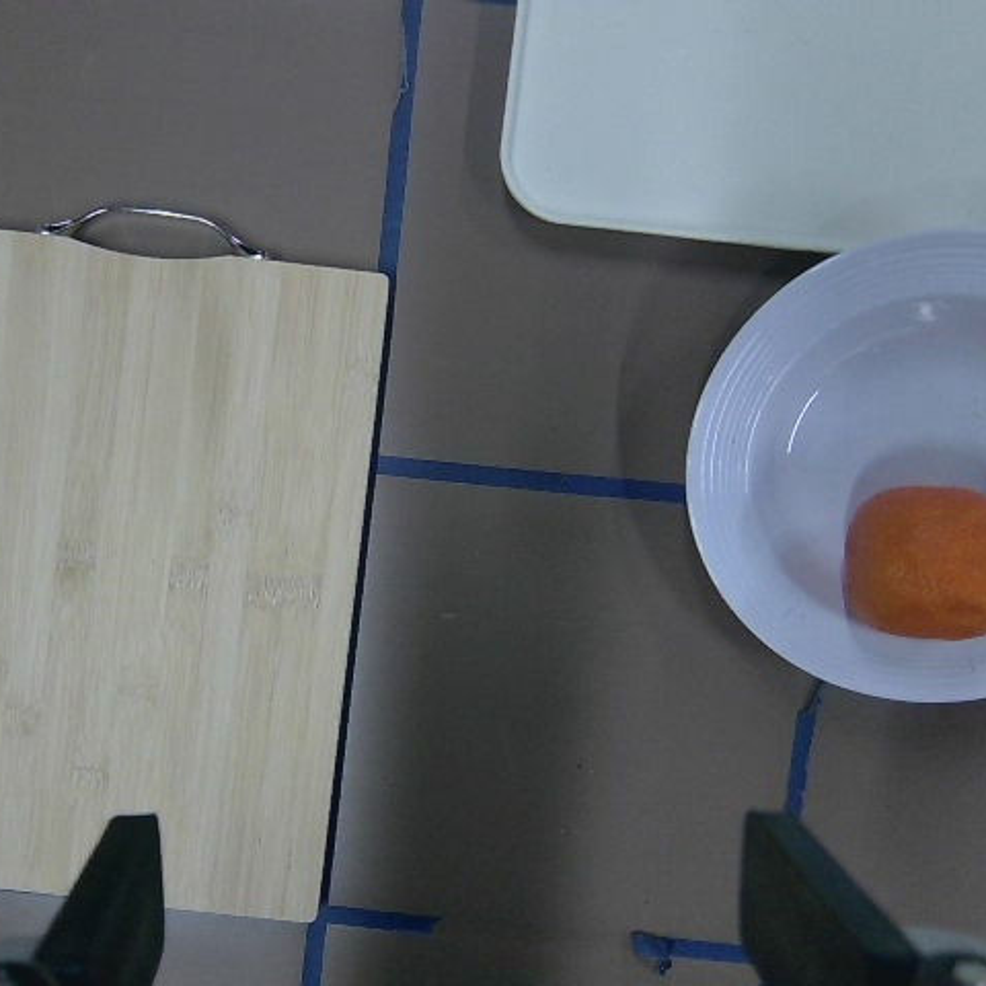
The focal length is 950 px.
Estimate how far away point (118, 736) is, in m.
0.48
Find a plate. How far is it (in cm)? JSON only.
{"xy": [871, 378], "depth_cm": 47.5}
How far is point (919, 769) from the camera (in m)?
0.50
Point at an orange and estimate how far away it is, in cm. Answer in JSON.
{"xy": [931, 565], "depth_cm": 43.8}
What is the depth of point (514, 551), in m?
0.49
